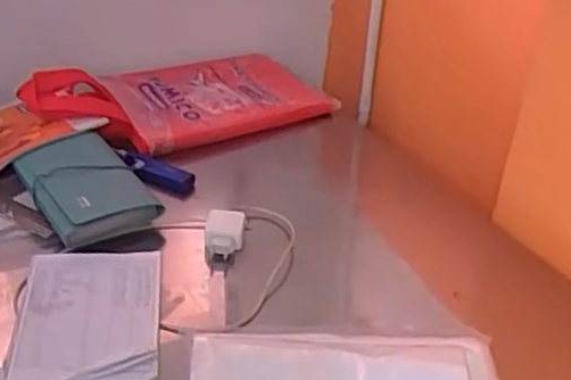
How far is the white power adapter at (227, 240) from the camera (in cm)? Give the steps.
Edges: (224, 210), (224, 262)
Actual span ≈ 6.8 cm
Apparent span = 262 − 210 = 52 px
Focal length ≈ 740 px
Distance from the camera = focal length × actual span / apparent span = 740 × 6.8 / 52 = 96.8 cm
